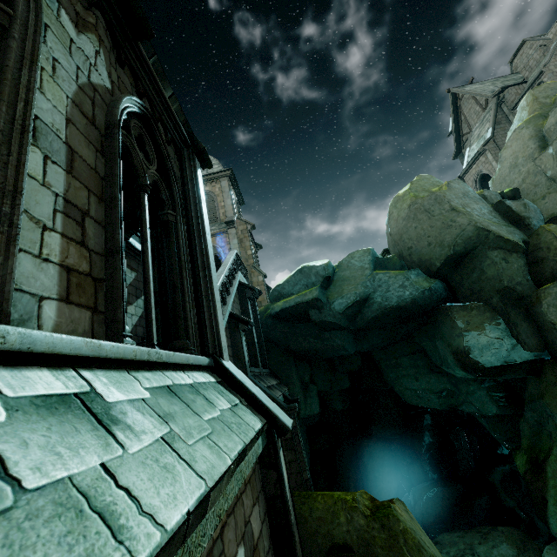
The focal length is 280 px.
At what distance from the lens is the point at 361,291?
45.6 feet

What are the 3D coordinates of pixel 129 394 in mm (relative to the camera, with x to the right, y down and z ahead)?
(-1205, 938, 2248)

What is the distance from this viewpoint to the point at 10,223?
6.10 feet

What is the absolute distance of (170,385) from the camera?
306 cm

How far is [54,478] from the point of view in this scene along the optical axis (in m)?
1.21

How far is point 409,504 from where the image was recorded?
2161 cm

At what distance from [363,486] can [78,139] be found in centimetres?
2838

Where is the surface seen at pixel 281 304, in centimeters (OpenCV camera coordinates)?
(17, 147, 1591)

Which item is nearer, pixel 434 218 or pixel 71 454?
pixel 71 454

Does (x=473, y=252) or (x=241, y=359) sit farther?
(x=473, y=252)

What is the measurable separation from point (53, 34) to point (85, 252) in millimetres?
2455

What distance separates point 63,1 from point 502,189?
834 inches

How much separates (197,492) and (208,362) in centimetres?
303

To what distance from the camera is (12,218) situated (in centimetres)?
188

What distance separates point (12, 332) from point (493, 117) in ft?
116

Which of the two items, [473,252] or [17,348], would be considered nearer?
[17,348]

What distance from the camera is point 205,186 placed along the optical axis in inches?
1035

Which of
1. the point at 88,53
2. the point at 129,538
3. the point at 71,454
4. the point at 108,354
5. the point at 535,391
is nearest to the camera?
the point at 129,538

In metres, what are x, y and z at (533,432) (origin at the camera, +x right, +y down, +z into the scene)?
(10.22, 6.20, 11.18)

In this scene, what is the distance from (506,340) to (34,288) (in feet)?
46.3

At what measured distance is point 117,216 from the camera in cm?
315

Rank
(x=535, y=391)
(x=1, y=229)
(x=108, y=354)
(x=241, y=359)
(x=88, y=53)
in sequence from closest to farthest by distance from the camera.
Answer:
(x=1, y=229), (x=108, y=354), (x=88, y=53), (x=241, y=359), (x=535, y=391)

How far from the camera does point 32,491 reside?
3.62 feet
